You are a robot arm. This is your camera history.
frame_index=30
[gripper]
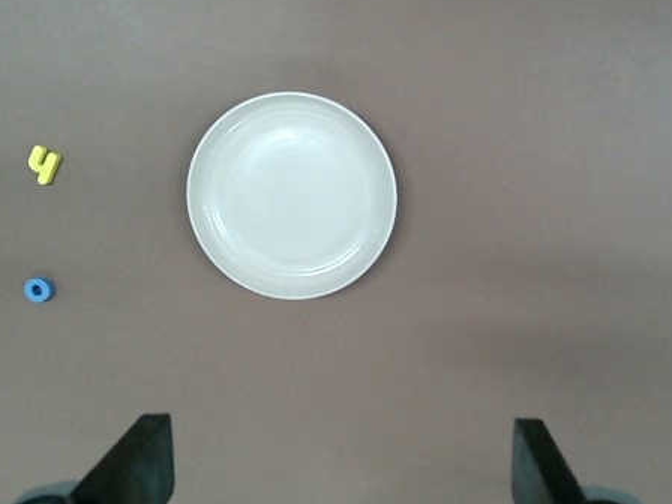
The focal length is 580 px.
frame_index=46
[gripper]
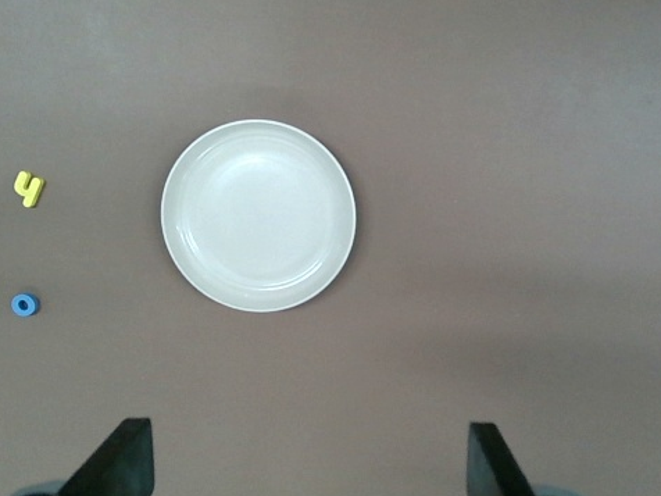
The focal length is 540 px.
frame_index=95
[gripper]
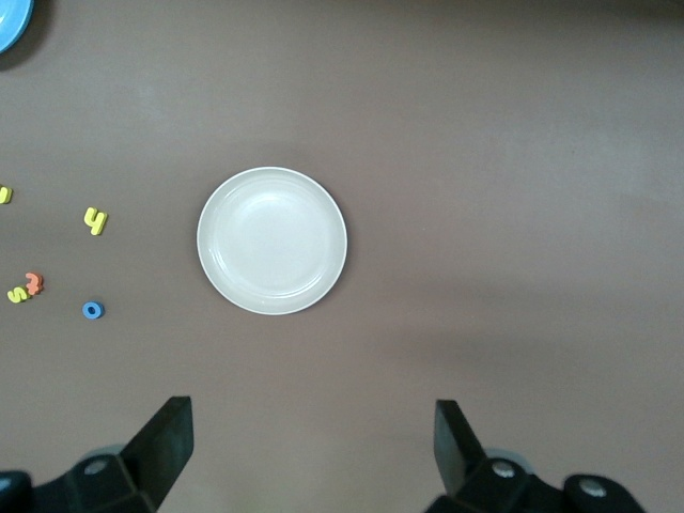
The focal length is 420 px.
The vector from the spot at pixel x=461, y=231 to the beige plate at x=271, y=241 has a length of 26.3 centimetres.
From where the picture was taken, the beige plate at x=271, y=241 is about 56.9 centimetres away.
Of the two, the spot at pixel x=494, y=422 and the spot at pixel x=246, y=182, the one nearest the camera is the spot at pixel x=246, y=182.
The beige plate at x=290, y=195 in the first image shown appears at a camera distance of 57.3 centimetres.
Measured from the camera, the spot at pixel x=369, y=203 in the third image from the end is 56.5 centimetres away.
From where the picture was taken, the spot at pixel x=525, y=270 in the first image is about 58.0 centimetres away.
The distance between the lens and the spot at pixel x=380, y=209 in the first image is 56.0 centimetres.
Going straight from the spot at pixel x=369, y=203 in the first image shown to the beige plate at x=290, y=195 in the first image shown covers 7.8 centimetres.
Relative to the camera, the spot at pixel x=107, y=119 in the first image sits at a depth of 57.4 centimetres.
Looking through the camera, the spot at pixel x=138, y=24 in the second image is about 54.1 centimetres away.
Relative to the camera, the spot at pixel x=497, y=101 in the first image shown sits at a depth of 54.4 centimetres.
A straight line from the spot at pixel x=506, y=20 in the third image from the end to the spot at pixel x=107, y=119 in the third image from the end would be 39.5 centimetres long.
